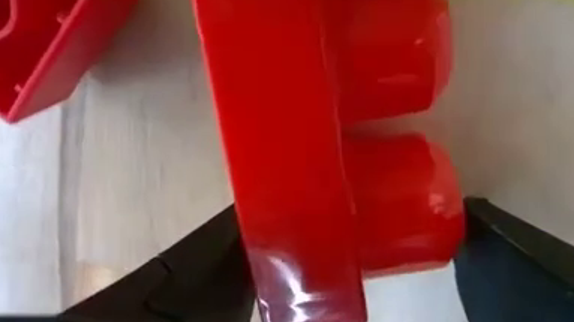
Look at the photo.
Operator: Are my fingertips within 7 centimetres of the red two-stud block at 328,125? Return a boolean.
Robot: True
